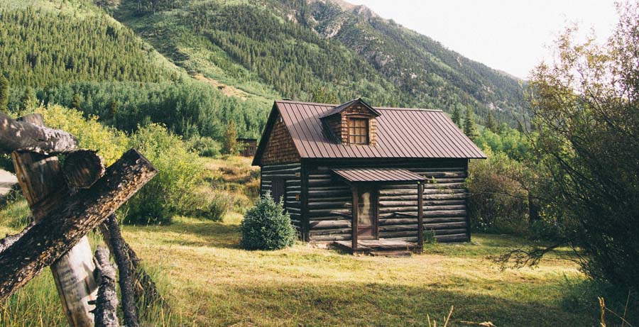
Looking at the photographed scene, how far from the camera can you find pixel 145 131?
94.4ft

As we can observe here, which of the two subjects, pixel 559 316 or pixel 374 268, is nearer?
pixel 559 316

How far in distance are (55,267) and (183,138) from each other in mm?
50133

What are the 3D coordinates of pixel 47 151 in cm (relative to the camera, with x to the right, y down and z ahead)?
(-203, -9, 302)

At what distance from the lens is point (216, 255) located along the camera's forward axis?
38.0 feet

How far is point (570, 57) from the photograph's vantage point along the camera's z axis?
7703 mm

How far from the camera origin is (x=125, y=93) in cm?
5853

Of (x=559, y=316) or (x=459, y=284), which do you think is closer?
(x=559, y=316)

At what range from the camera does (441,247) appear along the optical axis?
16.1 metres

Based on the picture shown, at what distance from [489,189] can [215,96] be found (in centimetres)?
5170

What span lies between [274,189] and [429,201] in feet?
22.2

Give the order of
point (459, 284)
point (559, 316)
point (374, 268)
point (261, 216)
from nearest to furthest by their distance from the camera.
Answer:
point (559, 316) → point (459, 284) → point (374, 268) → point (261, 216)

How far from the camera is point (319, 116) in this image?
1738cm

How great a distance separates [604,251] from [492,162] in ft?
59.5

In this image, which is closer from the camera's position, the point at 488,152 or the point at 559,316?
the point at 559,316

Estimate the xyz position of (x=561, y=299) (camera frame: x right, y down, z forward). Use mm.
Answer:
(5084, 2867, 8477)

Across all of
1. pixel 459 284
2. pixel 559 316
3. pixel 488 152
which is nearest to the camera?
pixel 559 316

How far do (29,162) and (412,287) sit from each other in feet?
25.9

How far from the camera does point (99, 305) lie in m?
3.18

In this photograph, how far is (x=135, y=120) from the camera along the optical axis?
176 feet

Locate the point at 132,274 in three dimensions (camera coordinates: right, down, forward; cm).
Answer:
(-231, 137, 498)

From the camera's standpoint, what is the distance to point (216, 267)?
388 inches

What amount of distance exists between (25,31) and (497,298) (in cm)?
9176
